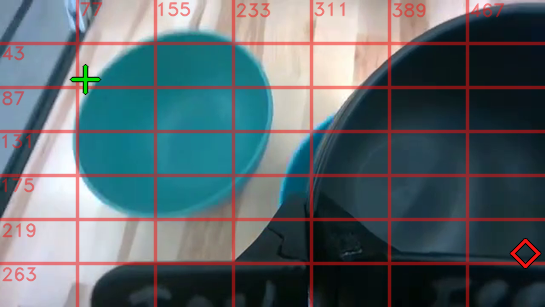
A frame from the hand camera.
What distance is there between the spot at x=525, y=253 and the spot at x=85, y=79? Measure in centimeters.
40.0
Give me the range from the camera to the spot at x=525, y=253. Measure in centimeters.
13.1
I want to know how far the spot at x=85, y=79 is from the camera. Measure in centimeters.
30.9
